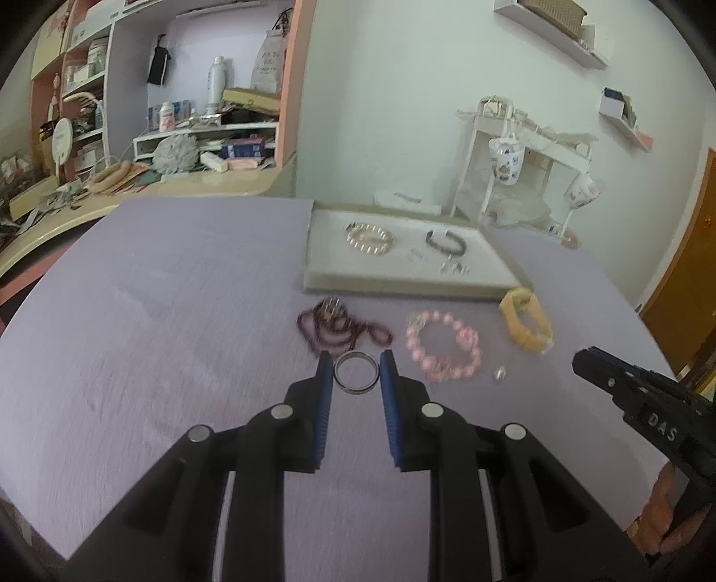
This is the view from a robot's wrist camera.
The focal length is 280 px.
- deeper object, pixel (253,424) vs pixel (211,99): pixel (211,99)
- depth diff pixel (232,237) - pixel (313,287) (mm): 68
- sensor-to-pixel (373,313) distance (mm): 273
